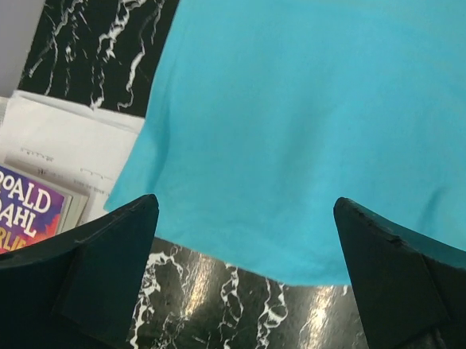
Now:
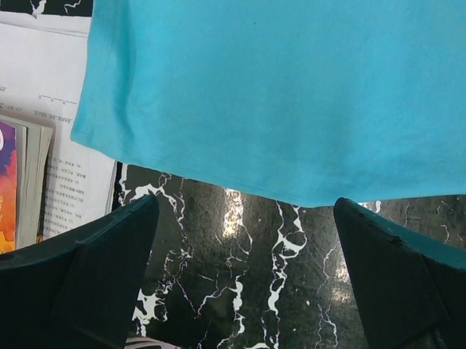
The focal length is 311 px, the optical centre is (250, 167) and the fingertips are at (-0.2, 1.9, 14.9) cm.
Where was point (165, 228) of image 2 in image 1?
[170, 292]
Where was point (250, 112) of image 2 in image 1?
[252, 205]
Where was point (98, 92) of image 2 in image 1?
[135, 175]
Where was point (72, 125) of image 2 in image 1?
[107, 197]
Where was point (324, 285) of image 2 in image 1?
out of view
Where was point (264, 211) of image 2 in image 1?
[255, 285]
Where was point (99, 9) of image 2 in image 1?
[150, 115]
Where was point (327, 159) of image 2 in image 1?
[308, 248]
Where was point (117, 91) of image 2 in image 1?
[150, 176]
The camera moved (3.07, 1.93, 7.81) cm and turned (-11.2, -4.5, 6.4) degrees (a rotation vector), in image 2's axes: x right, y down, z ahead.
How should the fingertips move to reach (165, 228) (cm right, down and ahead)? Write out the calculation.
Match in image 1: (170, 292)
Lens distortion: small
Without the rotation = (170, 292) rotated by (11.2, 4.5, -6.4) degrees = (209, 231)
Parallax in x = 209 - 165 = 44 px
Pixels from centre = 209 - 250 = -41 px
Depth = (focal length * move right - pixels from centre * move ahead) / parallax = (311 * 3.07 - (-41) * 7.81) / 44 = (954.77 - (-320.21)) / 44 = 1274.98 / 44 = 29.0 cm
Right of the camera = (x - centre x) * depth / focal length = (165 - 250) * 29.0 / 311 = -7.9 cm
Down from the camera = (y - centre y) * depth / focal length = (228 - 167) * 29.0 / 311 = 5.7 cm
From the fingertips = (right, down, depth) - fingertips = (-7.9, 5.7, 29.0) - (-0.2, 1.9, 14.9) = (-7.7, 3.8, 14.1) cm
Between the fingers? no
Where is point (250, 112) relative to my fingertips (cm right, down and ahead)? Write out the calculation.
Match in image 1: (252, 205)
Lens distortion: small
Without the rotation = (252, 205) rotated by (11.2, 4.5, -6.4) degrees = (277, 142)
Parallax in y = 142 - 112 = 30 px
Pixels from centre = 142 - 167 = -25 px
Depth = (focal length * move down - pixels from centre * move ahead) / parallax = (311 * 1.93 - (-25) * 7.81) / 30 = (600.23 - (-195.25)) / 30 = 795.48 / 30 = 26.5 cm
Right of the camera = (x - centre x) * depth / focal length = (250 - 250) * 26.5 / 311 = 0.0 cm
Down from the camera = (y - centre y) * depth / focal length = (112 - 167) * 26.5 / 311 = -4.7 cm
From the fingertips = (right, down, depth) - fingertips = (0.0, -4.7, 26.5) - (-0.2, 1.9, 14.9) = (0.2, -6.6, 11.6) cm
Between the fingers? no
